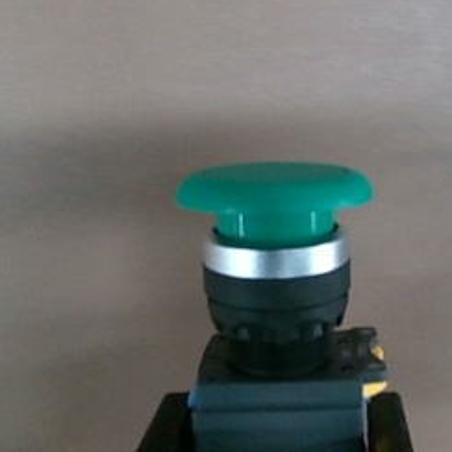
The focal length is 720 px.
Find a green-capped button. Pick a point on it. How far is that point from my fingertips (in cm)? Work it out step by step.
Where the fingertips would meet: pixel (281, 430), depth ≈ 16.4 cm
Green-capped button: pixel (273, 204), depth ≈ 13.0 cm
Ahead = object depth − fingertip depth = 13.0 − 16.4 = -3.4 cm
Right of the fingertips ≈ 0.1 cm
Down from the fingertips ≈ -5.3 cm
Total distance = √(ahead² + right² + down²) = √((-3.4)² + 0.1² + (-5.3)²) = 6.3 cm
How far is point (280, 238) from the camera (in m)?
0.132
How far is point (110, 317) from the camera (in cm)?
21.4
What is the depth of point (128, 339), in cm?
21.5
